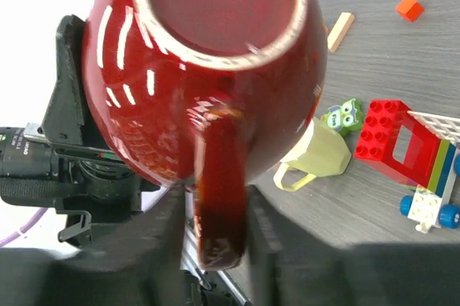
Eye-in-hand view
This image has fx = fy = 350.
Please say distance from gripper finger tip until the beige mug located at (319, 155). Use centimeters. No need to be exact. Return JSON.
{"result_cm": 38}
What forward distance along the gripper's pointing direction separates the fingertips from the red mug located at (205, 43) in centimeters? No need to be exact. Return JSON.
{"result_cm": 2}
